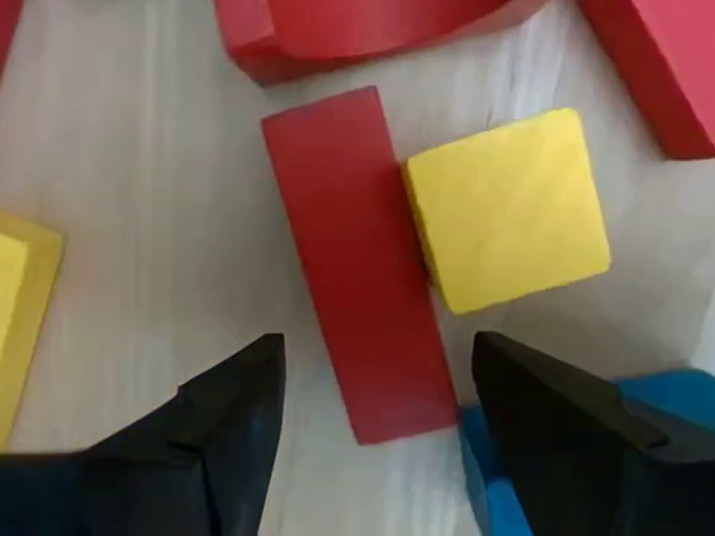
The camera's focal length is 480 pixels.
how far the yellow block at (507,209) from the red block at (353,268)
Use cm. Round it. Digits only.
Answer: 4
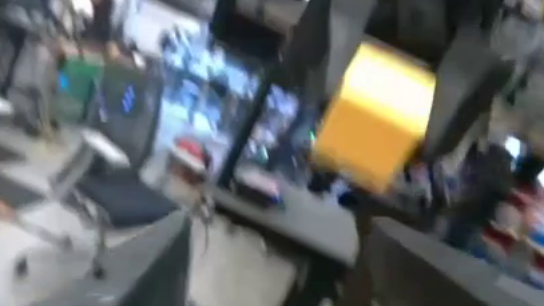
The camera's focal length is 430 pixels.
how far the spot at pixel (76,175) from the yellow block at (376,115)
Use cm. Round it. Digits only.
Answer: 195
